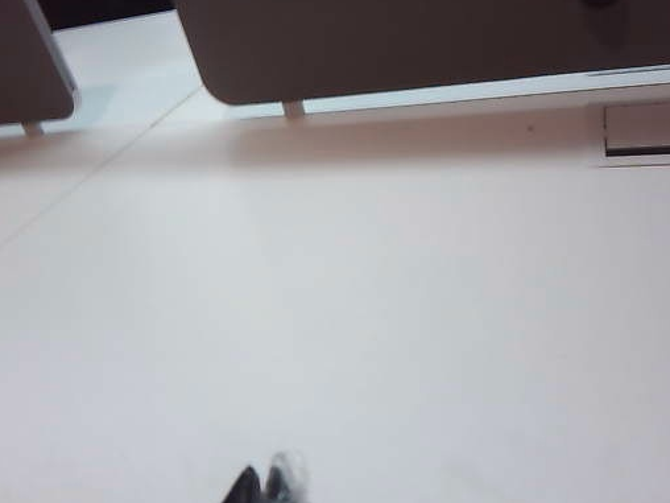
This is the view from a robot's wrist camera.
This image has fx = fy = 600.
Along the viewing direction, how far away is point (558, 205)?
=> Depth: 0.428 m.
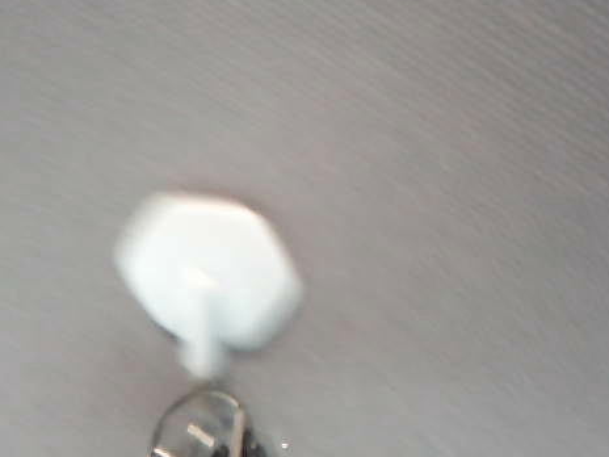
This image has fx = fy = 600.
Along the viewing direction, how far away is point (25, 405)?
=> Depth: 0.127 m.
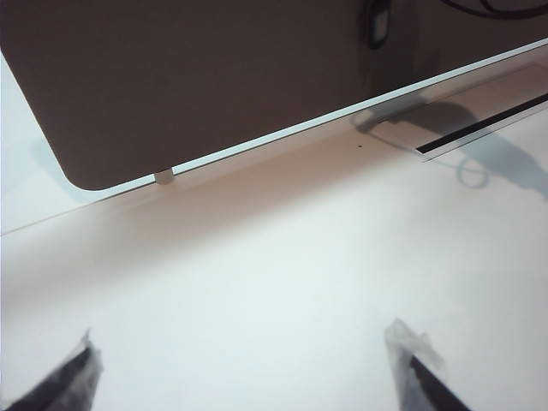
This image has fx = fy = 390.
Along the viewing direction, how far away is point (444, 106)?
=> Depth: 0.621 m.
